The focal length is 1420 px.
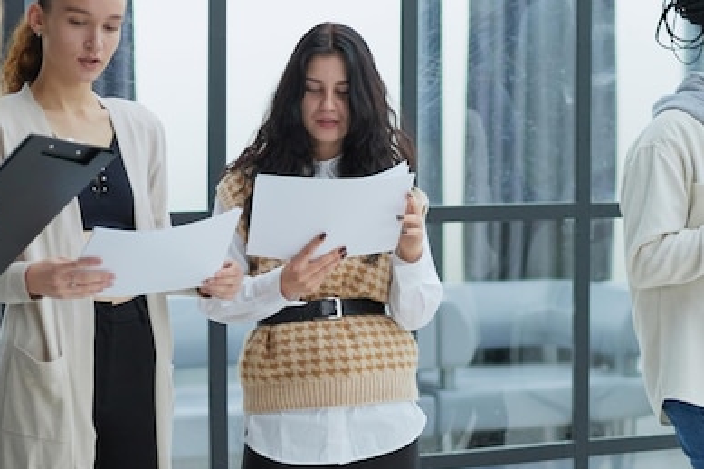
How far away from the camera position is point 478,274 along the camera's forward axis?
11.2ft

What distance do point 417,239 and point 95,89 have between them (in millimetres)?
956

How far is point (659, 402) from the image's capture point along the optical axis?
2611mm

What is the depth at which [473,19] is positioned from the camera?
3372mm

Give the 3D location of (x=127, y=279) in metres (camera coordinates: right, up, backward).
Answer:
(-0.35, -0.07, -2.21)

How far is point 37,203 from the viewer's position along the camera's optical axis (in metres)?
2.09

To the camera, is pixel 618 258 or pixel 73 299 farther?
pixel 618 258

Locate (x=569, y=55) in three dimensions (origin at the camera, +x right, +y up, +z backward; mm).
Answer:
(534, 440, -3468)

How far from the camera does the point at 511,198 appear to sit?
3.44m

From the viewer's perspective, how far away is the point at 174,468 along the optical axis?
317 centimetres

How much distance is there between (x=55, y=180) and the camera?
2070 millimetres

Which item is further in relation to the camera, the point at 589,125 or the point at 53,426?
the point at 589,125

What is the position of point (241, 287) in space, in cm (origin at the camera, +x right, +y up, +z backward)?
(-19, -9, -243)

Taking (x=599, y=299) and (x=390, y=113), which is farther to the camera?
(x=599, y=299)

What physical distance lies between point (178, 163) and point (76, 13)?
2.35 feet

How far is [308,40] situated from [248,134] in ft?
2.37

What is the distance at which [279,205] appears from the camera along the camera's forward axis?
2.27 metres

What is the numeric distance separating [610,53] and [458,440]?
103cm

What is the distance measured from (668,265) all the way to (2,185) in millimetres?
1168

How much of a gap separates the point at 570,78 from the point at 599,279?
51 centimetres

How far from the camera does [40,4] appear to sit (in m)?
2.49
